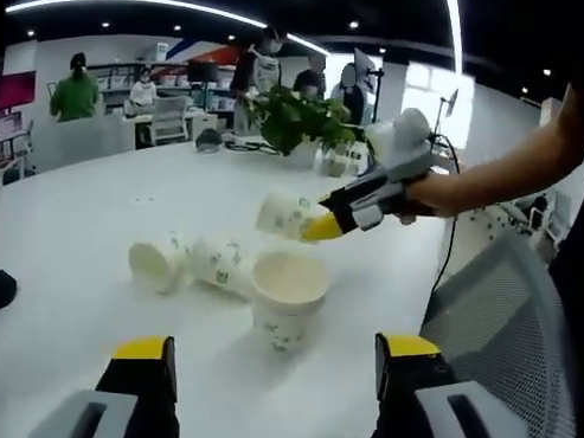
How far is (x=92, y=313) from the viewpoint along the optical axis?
0.22 metres

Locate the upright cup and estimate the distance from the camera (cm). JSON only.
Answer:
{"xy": [289, 296], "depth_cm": 19.5}

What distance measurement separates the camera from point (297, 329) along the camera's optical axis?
8.26 inches

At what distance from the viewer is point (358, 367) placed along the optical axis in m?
0.23

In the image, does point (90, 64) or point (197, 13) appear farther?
point (197, 13)

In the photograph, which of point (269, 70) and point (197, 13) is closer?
point (269, 70)

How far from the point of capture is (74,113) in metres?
1.41

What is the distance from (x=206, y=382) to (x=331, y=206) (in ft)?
0.89

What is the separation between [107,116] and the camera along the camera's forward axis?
805mm

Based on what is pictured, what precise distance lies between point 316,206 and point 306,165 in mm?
634

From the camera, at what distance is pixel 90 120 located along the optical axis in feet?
2.44

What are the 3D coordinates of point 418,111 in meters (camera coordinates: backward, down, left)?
(-0.235, -0.118, -0.143)

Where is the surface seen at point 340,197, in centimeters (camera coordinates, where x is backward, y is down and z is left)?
(-34.7, -3.1, -6.8)

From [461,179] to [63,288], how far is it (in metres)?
0.55

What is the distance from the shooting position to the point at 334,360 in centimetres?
24.1

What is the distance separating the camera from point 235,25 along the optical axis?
4330mm

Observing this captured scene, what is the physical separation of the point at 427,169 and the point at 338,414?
0.28 meters

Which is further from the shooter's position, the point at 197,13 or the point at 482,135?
the point at 482,135
